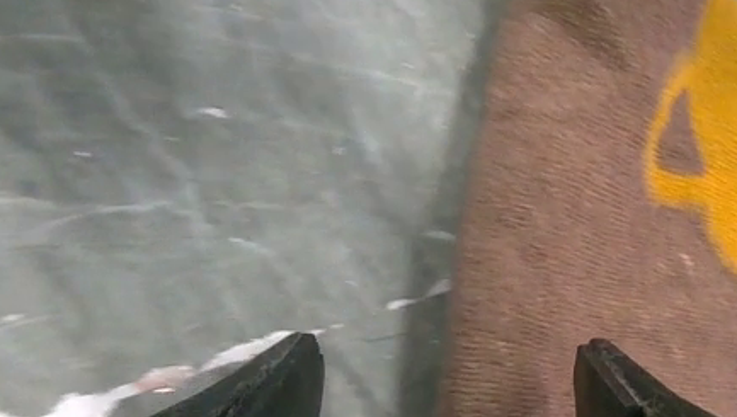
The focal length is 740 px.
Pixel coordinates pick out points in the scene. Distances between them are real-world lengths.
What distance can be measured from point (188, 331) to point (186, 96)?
4.6 cm

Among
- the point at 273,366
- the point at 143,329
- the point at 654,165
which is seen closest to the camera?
the point at 273,366

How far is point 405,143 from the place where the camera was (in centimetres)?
17.2

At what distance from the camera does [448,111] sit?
0.582 ft

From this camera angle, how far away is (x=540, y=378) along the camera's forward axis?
0.157 meters

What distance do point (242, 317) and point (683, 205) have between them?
10.9cm

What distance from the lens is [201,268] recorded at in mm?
152

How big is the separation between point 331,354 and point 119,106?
0.064 meters

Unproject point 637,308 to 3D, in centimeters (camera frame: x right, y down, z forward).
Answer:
(6.4, 2.4, 16.9)

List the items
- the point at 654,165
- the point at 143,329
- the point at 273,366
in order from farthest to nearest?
1. the point at 654,165
2. the point at 143,329
3. the point at 273,366

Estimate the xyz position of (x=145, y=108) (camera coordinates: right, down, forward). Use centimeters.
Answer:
(-4.2, -1.9, 15.2)

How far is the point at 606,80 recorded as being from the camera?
0.547ft

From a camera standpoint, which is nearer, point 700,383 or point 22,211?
point 22,211

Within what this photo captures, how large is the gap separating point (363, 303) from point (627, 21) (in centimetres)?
8.8

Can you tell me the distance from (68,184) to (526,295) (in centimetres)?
9.2

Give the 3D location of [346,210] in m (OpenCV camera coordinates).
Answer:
(-0.004, 0.001, 0.165)

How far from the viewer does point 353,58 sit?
0.170 metres

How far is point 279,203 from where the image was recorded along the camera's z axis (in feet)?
0.522

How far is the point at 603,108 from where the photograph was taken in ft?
0.546

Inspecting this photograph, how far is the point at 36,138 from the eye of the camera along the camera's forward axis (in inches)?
5.66

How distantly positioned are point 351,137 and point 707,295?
3.87 inches

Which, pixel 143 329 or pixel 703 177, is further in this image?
pixel 703 177

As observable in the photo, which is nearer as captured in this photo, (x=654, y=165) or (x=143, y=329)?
(x=143, y=329)
